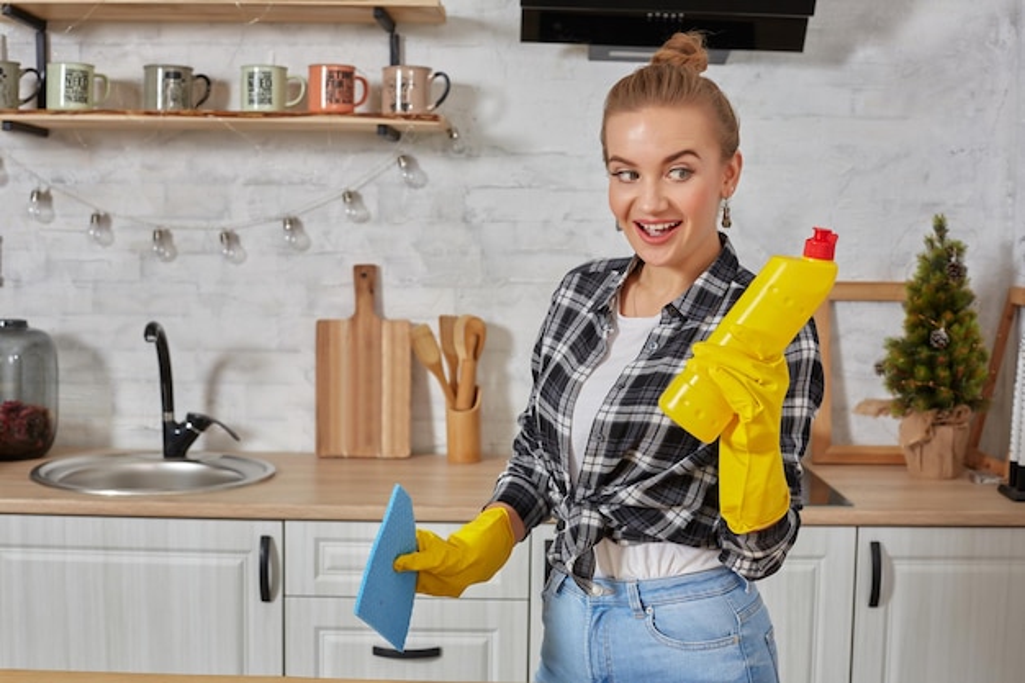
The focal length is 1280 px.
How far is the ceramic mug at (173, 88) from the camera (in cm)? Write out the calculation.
Endpoints: (143, 87), (212, 87)
Real size: about 15.1 cm
Apparent size = 212 - 143 = 69 px
Depth = focal length * real size / apparent size = 1280 * 15.1 / 69 = 280.1 cm
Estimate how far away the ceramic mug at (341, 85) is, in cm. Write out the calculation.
Endpoints: (307, 88), (369, 88)
Real size: about 13.5 cm
Apparent size = 369 - 307 = 62 px
Depth = focal length * real size / apparent size = 1280 * 13.5 / 62 = 278.7 cm
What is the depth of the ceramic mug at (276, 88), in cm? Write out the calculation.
Endpoints: (241, 88), (306, 88)
Real size: about 14.3 cm
Apparent size = 306 - 241 = 65 px
Depth = focal length * real size / apparent size = 1280 * 14.3 / 65 = 281.6 cm
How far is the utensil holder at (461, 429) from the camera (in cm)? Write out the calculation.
Endpoints: (476, 387), (476, 463)
Real size: about 17.3 cm
Apparent size = 463 - 387 = 76 px
Depth = focal length * real size / apparent size = 1280 * 17.3 / 76 = 291.4 cm
